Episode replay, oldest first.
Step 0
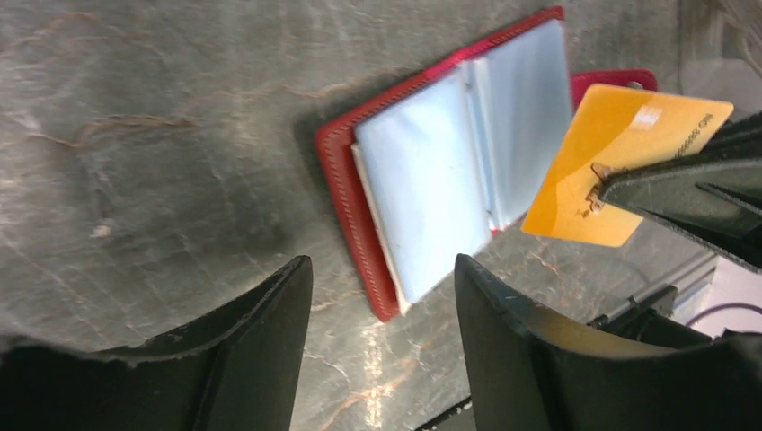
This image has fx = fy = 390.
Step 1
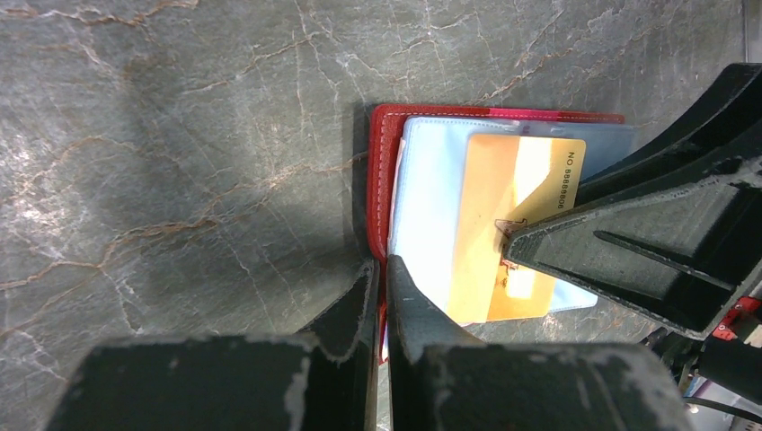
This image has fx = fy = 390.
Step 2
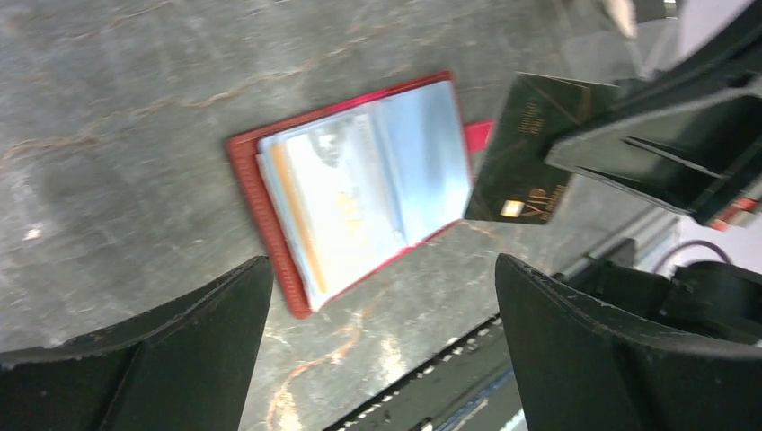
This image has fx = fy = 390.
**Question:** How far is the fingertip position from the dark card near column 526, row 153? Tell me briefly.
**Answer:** Close to 9.9 centimetres.

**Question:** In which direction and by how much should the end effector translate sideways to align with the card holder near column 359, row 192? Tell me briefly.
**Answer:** Estimate: 1.3 centimetres left.

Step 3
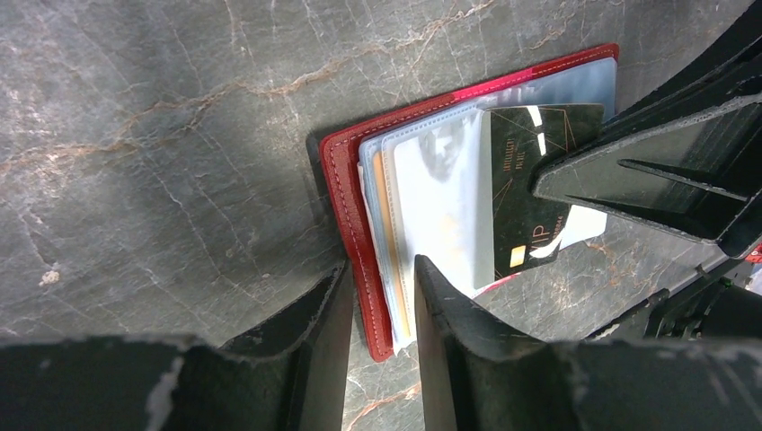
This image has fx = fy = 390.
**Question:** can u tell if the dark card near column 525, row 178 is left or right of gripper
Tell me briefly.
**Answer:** Right, no doubt.

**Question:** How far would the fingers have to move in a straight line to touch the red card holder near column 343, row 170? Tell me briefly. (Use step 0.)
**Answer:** The fingertips are 3.9 centimetres from the red card holder near column 343, row 170.

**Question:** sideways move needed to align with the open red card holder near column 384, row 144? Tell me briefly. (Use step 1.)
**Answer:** About 0.1 centimetres right, I think.

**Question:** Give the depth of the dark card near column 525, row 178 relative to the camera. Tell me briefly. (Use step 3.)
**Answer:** The camera is 17.2 centimetres from the dark card near column 525, row 178.

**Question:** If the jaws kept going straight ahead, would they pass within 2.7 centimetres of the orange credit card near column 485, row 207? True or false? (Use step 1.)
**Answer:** False

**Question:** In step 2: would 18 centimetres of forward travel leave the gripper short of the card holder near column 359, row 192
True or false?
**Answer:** False

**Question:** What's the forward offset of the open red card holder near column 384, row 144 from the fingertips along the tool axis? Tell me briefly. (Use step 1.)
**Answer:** Estimated 2.5 centimetres.

